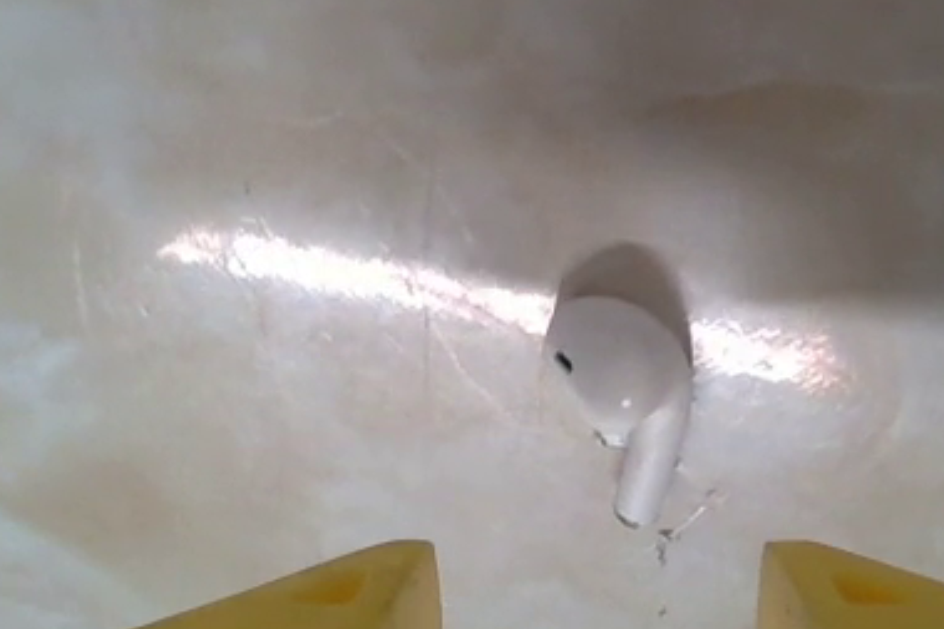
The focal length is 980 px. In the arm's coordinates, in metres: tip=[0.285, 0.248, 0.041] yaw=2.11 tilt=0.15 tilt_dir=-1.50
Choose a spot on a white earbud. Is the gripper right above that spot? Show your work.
White earbud: at (612, 356)
Spot straight below the gripper: (629, 417)
Gap right in the image ≈ -0.003 m
Gap up in the image ≈ 0.009 m
Image right, in the arm's axes = (cos(yaw), sin(yaw)) = (cos(2.11), sin(2.11)) = (-0.513, 0.858)
Image up, in the arm's axes = (-sin(yaw), cos(yaw)) = (-0.858, -0.513)
Move = gap right · image right + gap up · image up = -0.003 · (-0.513, 0.858) + 0.009 · (-0.858, -0.513) = (-0.006, -0.007) m
Target = tip + move = (0.285, 0.248) + (-0.006, -0.007) = (0.279, 0.241) m
Length of the move = √((-0.006)² + (-0.007)²) = 0.009 m
Lined up (within 0.02 m)? 0.009 < 0.02, so yes
